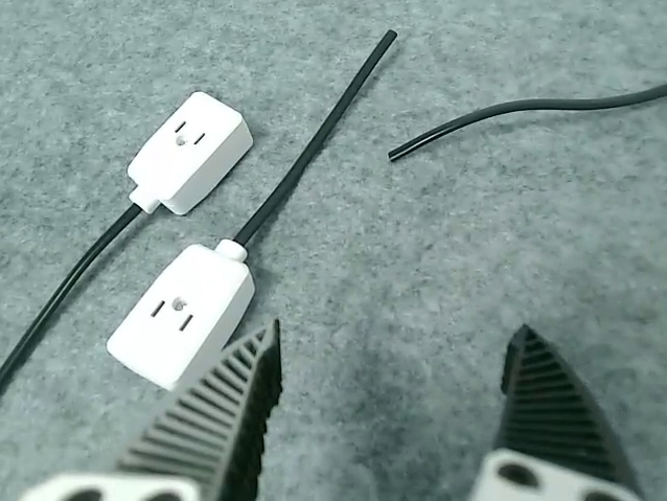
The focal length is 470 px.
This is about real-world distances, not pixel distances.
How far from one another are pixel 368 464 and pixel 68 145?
199 millimetres

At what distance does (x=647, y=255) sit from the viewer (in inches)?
6.82

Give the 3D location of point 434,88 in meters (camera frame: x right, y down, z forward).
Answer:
(0.047, -0.075, 0.219)

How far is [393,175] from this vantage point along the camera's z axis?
0.199 metres

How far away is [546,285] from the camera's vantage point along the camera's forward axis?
171 mm

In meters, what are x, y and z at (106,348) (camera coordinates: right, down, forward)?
(-0.086, 0.037, 0.179)

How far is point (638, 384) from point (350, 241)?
0.109 metres

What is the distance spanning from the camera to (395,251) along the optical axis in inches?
7.20

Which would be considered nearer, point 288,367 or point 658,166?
point 288,367

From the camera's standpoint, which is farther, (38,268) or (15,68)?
(15,68)

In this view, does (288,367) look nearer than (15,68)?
Yes

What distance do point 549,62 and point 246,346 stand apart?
0.199 meters

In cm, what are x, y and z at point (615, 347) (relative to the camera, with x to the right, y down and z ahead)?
(9.5, 3.3, 16.0)

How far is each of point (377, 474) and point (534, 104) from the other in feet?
0.512

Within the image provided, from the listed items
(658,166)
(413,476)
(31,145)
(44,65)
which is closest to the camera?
(413,476)

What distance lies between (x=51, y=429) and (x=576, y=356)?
18.4 cm

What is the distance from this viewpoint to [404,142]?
0.678 feet

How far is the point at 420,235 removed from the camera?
185mm

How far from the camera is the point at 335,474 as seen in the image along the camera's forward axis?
0.150 m

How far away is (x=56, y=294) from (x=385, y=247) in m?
0.130

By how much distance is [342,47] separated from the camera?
0.238 m

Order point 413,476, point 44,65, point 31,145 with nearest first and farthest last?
point 413,476 → point 31,145 → point 44,65

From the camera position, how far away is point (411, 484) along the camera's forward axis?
0.146 m
